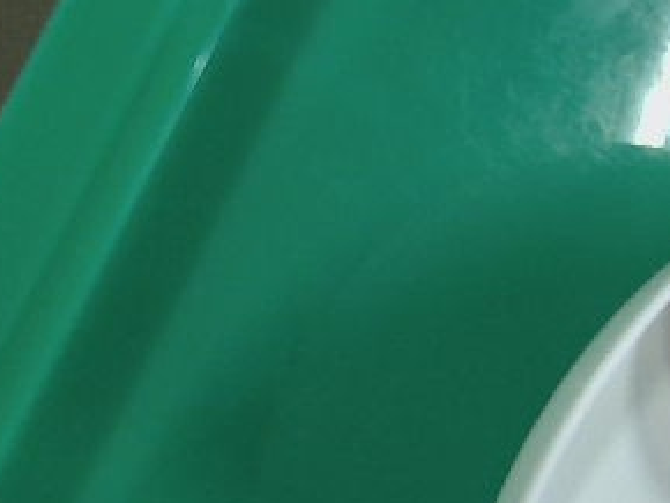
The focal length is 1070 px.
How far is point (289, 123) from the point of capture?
0.18 m

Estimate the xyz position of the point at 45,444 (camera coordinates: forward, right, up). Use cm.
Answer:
(17.4, -4.6, -3.1)

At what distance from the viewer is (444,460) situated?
194 millimetres

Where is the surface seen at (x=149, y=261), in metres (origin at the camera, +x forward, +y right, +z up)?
(0.176, -0.030, -0.002)

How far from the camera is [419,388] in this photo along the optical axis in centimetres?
19.2

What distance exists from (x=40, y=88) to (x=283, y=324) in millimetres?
62

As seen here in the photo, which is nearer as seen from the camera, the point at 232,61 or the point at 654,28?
the point at 232,61

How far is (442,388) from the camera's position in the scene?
193 millimetres

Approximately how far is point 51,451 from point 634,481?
92 mm

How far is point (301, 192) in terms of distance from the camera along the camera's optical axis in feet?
0.60

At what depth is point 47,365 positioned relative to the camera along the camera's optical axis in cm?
17.3

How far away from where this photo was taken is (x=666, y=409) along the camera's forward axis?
171 millimetres

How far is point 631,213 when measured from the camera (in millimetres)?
203

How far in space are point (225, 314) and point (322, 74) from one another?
44mm

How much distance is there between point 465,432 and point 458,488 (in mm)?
10

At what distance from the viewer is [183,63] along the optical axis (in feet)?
0.58

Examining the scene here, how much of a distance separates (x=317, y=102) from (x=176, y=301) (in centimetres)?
4.1

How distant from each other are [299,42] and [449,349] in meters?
0.06

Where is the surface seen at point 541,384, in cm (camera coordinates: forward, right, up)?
(19.9, 3.8, -2.5)
